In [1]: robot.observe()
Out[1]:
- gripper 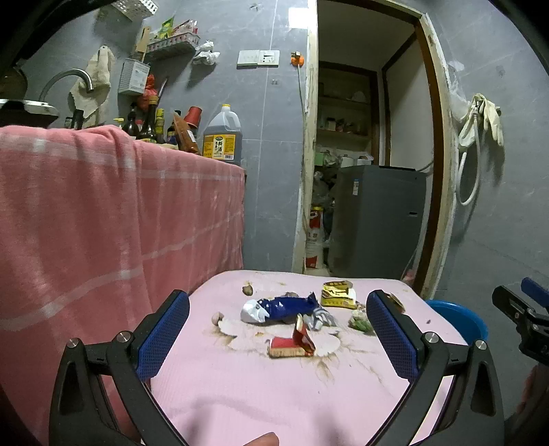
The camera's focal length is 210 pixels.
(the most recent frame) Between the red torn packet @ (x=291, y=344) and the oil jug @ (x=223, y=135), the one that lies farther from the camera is the oil jug.
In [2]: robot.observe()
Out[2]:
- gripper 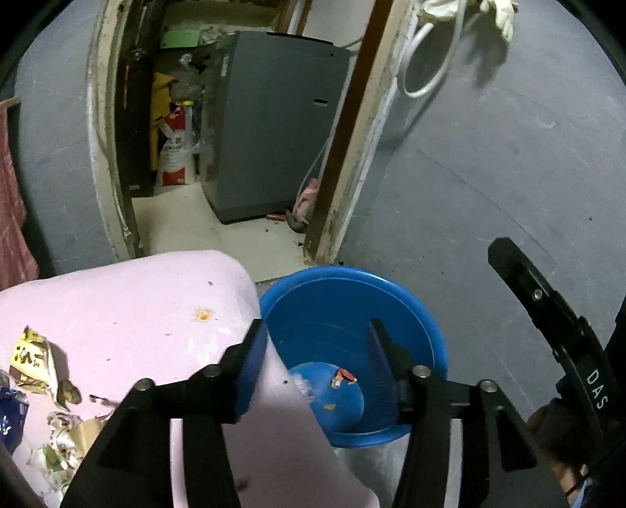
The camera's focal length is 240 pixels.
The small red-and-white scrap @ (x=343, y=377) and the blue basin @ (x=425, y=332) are 25.4cm apart.
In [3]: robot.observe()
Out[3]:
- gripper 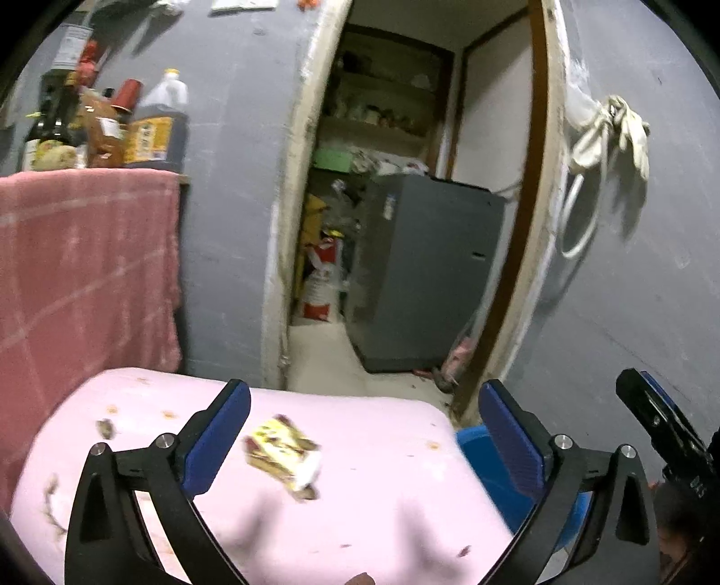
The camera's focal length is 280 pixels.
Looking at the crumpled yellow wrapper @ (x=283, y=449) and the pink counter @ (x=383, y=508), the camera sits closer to the pink counter.
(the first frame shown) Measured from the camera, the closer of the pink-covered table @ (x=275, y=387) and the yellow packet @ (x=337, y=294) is the pink-covered table.
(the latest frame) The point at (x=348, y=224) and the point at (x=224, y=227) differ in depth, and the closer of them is the point at (x=224, y=227).
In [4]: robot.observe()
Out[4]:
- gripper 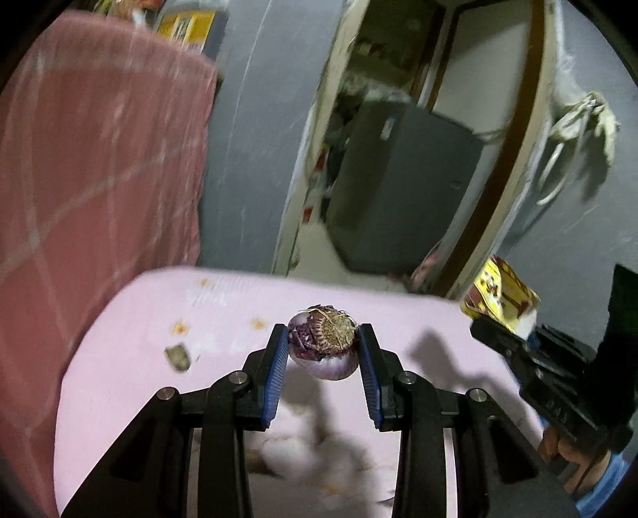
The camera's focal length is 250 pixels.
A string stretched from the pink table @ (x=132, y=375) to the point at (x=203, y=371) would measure 5.8cm.
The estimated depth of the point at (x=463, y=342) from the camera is 25.1cm.
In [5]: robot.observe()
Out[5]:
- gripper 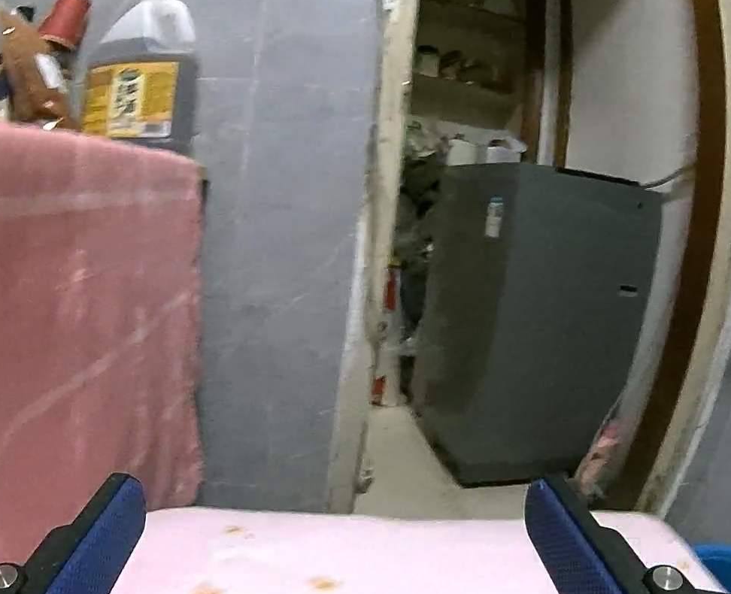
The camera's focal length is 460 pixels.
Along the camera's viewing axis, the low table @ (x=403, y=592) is 23.6cm out.
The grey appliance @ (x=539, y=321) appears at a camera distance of 106.8cm.
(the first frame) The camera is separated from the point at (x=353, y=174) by 124.4cm.
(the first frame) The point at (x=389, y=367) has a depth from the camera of 18.6cm.
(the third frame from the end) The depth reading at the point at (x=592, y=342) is 57.8cm.
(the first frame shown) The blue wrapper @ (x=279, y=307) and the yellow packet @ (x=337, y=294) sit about 13.5cm from each other.
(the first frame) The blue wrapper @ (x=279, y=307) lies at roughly 29.1cm from the camera.
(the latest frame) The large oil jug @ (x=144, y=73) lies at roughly 44.5cm from the camera.
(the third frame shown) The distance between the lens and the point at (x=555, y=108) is 53.6cm.
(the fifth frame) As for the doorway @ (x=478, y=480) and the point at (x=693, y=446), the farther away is the doorway @ (x=478, y=480).
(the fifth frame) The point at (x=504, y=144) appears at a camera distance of 188.1cm.
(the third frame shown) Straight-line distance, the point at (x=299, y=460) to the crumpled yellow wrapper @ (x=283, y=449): 1.7cm.
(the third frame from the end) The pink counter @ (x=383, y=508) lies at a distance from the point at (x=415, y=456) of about 7.0cm.
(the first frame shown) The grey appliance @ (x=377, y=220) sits 115.1cm from the camera.
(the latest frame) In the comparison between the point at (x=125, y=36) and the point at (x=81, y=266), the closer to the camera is the point at (x=81, y=266).
